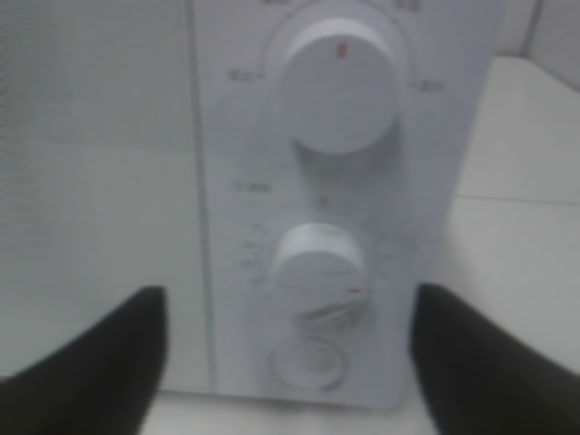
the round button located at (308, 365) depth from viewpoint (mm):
218
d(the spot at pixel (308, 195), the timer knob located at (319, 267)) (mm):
27
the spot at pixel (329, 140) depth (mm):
140
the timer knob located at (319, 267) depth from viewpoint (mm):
166
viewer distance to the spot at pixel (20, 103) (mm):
159
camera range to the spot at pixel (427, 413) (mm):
251
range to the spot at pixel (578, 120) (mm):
663
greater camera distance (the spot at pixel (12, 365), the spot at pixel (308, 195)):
spot at pixel (12, 365)
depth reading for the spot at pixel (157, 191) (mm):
174
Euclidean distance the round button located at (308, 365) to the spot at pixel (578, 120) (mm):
635
